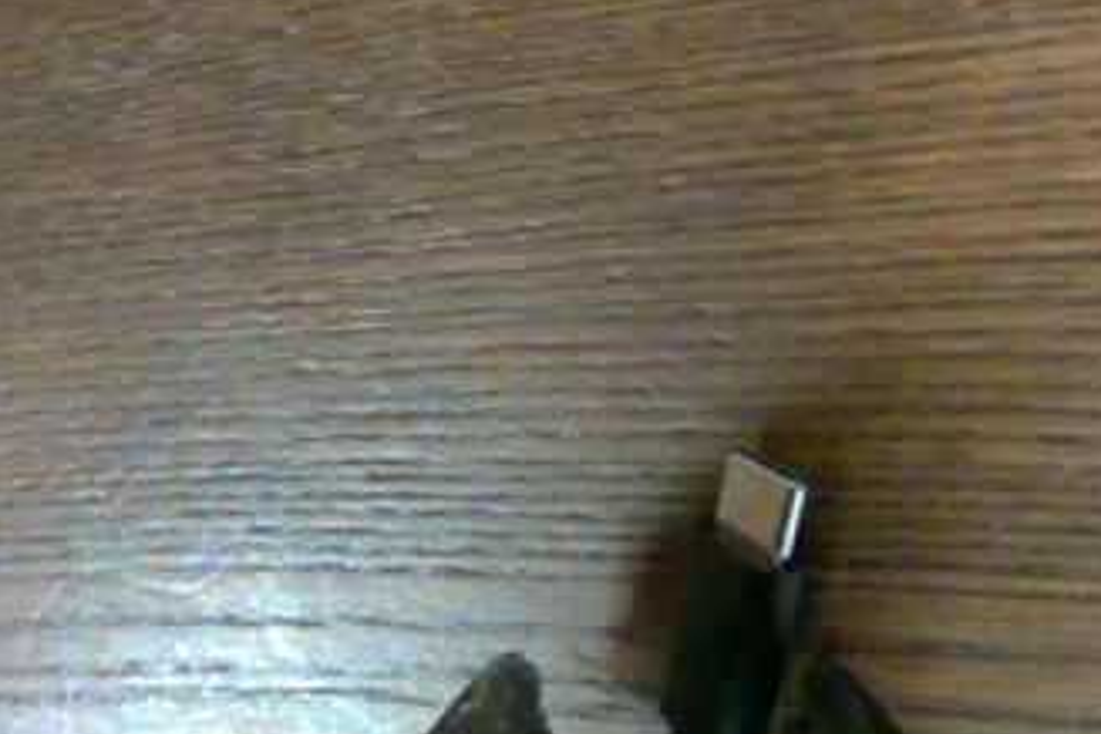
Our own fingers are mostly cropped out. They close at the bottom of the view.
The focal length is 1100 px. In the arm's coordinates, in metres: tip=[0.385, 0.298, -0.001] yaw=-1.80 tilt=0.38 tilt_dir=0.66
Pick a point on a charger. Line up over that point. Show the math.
Charger: at (749, 550)
Spot straight below the gripper: (682, 701)
Offset right in the picture ≈ 0.006 m
Offset up in the picture ≈ 0.014 m
Picture right, in the arm's axes = (cos(yaw), sin(yaw)) = (cos(-1.80), sin(-1.80)) = (-0.227, -0.974)
Picture up, in the arm's axes = (-sin(yaw), cos(yaw)) = (0.974, -0.227)
Move = offset right × picture right + offset up × picture up = 0.006 × (-0.227, -0.974) + 0.014 × (0.974, -0.227) = (0.012, -0.009) m
New position = tip + move = (0.385, 0.298) + (0.012, -0.009) = (0.397, 0.289) m
Length of the move = √(0.012² + (-0.009)²) = 0.015 m
Lined up already (within 0.02 m)? 0.015 < 0.02, so yes
